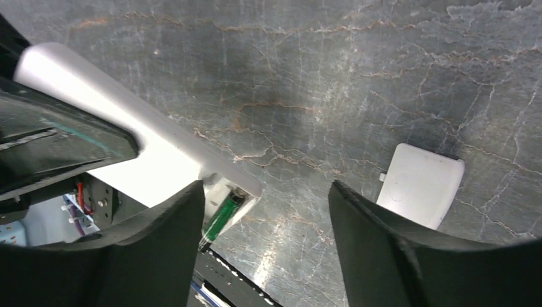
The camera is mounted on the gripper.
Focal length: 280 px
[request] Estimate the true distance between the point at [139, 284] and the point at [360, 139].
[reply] The distance is about 140mm.
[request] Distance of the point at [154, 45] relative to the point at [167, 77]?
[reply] It's about 30mm.
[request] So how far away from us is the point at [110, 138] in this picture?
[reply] The point at [110, 138] sits about 130mm away.
